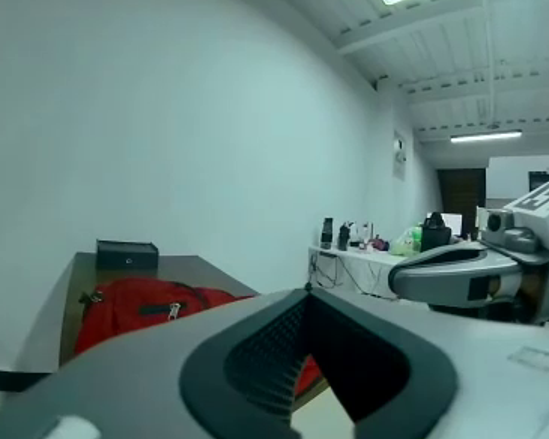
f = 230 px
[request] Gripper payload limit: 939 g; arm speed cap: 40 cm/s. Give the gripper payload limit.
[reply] 939 g
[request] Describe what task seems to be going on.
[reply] It's unclear, but a gripper is held near a red fabric item, perhaps to handle it.
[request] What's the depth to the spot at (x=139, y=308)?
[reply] about 0.37 metres
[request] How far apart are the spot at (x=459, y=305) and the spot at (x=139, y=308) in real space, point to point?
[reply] about 0.44 metres
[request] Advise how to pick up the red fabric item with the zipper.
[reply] Grip a fold of the fabric firmly and lift slowly, keeping clear of the zipper pull.
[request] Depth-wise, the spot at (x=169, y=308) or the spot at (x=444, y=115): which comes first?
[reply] the spot at (x=169, y=308)
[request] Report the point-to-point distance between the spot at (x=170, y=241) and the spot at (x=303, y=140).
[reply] about 1.17 metres
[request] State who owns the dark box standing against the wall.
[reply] The photo can't show who owns it.
